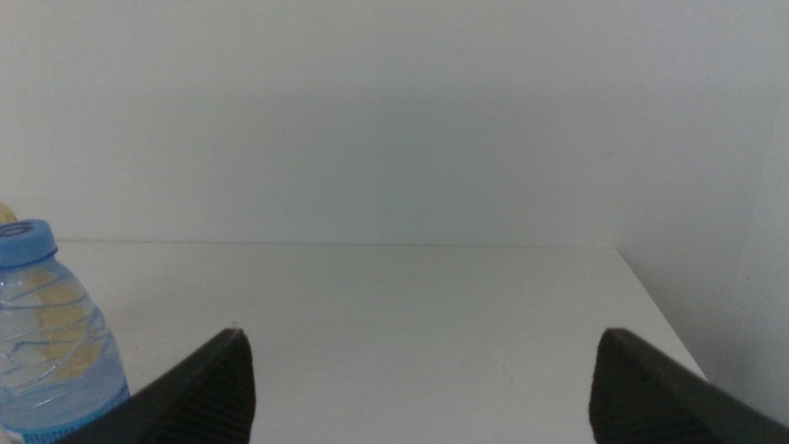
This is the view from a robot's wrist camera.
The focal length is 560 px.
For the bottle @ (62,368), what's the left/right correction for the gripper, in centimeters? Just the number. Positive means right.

-17.2

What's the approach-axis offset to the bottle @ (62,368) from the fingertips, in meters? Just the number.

0.134

